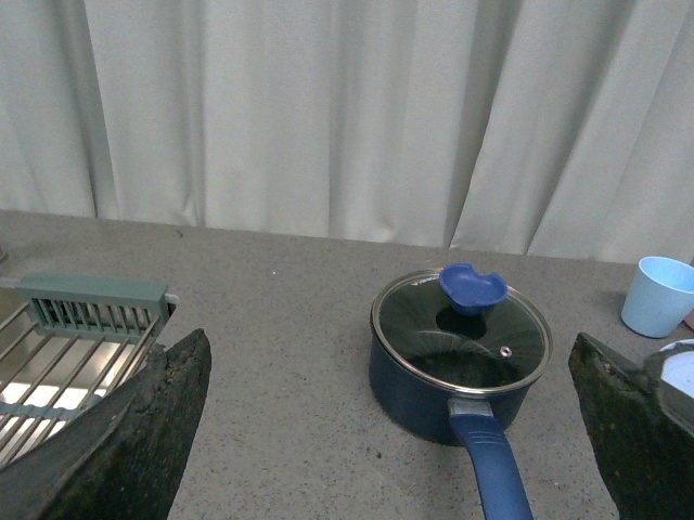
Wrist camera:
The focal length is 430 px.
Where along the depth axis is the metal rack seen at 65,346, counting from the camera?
Approx. 56.8 cm
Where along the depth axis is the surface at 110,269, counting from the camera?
Approx. 61.4 cm
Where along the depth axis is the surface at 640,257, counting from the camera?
Approx. 69.8 cm
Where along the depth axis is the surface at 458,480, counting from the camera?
Approx. 37.5 cm
